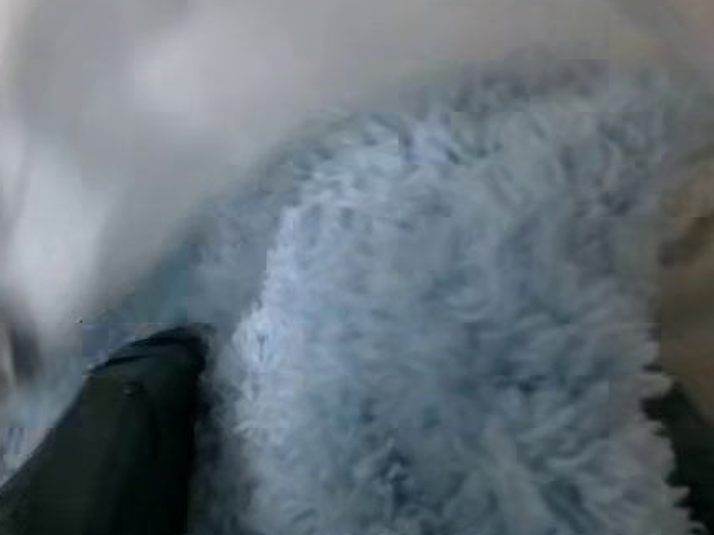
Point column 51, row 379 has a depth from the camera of 0.097 m.
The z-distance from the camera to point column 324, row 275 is 0.074 m.
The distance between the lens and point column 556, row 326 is 0.062 m.
